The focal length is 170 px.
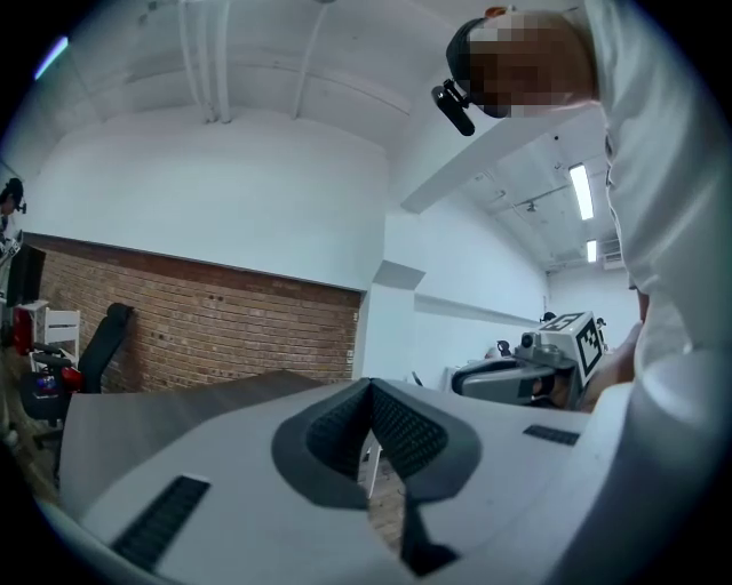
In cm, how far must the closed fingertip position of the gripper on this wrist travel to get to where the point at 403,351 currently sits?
130.7

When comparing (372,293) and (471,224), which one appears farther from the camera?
(471,224)

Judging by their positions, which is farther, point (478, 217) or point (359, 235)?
point (478, 217)

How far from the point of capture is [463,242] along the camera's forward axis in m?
1.866

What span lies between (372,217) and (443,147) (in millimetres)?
753

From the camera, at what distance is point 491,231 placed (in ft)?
7.190

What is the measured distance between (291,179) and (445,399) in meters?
1.550

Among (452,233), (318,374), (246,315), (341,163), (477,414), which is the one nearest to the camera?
(477,414)

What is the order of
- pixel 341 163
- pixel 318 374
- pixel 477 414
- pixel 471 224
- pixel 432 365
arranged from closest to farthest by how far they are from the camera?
pixel 477 414
pixel 318 374
pixel 341 163
pixel 432 365
pixel 471 224

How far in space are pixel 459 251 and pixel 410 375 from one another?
4.713 feet

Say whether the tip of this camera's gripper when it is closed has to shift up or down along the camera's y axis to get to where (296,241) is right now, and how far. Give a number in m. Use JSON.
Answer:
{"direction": "up", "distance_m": 0.411}

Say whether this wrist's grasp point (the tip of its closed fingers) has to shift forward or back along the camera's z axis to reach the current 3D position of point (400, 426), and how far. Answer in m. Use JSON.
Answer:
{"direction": "back", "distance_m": 0.037}

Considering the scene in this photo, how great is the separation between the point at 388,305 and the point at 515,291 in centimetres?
251.3

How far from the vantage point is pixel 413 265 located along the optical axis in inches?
49.45

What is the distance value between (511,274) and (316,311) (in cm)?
299.0

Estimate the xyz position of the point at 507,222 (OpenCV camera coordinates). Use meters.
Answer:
(2.308, -1.161, 2.246)

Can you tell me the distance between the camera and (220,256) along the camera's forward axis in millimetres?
909

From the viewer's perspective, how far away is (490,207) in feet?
6.808

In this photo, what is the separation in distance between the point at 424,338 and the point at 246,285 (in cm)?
159.7

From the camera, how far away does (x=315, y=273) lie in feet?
3.808

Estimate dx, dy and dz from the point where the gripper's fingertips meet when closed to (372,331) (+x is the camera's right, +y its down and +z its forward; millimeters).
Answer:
(36, 231, 1120)

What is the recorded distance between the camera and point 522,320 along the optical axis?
8.044ft

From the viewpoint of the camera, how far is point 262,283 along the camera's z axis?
3.692 ft

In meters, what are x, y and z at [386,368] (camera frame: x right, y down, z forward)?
(0.150, 0.576, 1.242)

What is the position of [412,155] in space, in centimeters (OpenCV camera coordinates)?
(37.3, -111.3, 115.8)

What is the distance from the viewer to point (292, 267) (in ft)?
3.607

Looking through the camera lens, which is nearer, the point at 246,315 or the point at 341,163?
the point at 246,315
